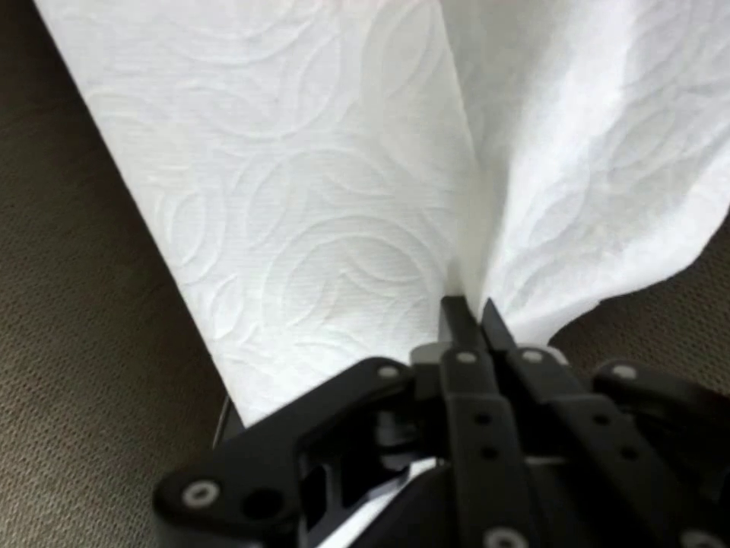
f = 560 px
- What's the range from the camera to point x=642, y=146? (in m)
= 0.171
- Depth check: is point x=450, y=178 in front of point x=176, y=459 from the camera's point of view? Write 1 for yes and 0 for no.
= 1
- Which has the lower depth value, point x=25, y=132 or point x=556, y=364?
= point x=556, y=364
- Point x=176, y=459 is how far from point x=25, y=132? (in m)
= 0.225
- what is distance of point x=151, y=406 to the camera
(in m)
= 0.334
